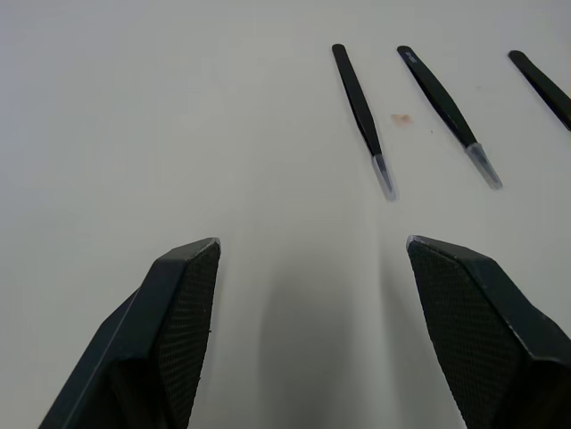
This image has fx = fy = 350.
Operator: what's the real distance the point at [272, 269] to the point at [193, 315]
A rough figure will do. Say it as you would aloud.
Robot: fifty-six millimetres
Operator: What's the camera's distance to the point at [382, 349]? A rough figure will do. Say it as you would aloud.
Robot: one hundred eleven millimetres
Operator: what is distance of the point at [257, 271] to the camera
A rough figure will do. Say it as you would aloud.
Robot: one hundred twenty-eight millimetres
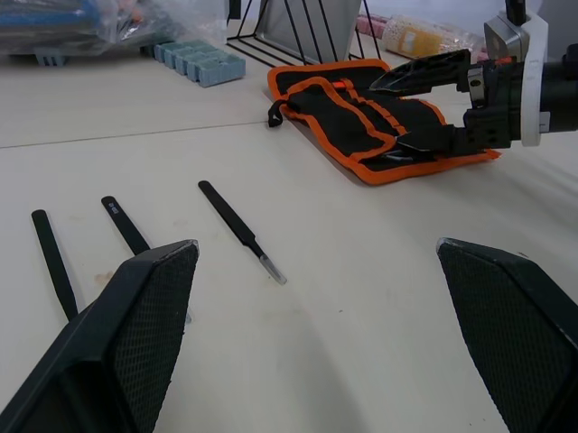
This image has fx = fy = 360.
Operator: what's the real distance the point at [97, 230] to the point at [119, 246]
A rough figure will do. Say it as you would aloud.
Robot: twenty-two millimetres
Operator: What's the camera's distance to the point at [97, 230]? A rough figure will do. Say it as you would aloud.
Robot: two hundred eighteen millimetres
Operator: what is distance of the point at [428, 109] to the camera
A rough figure will do. Say it as you would aloud.
Robot: three hundred seventy-nine millimetres
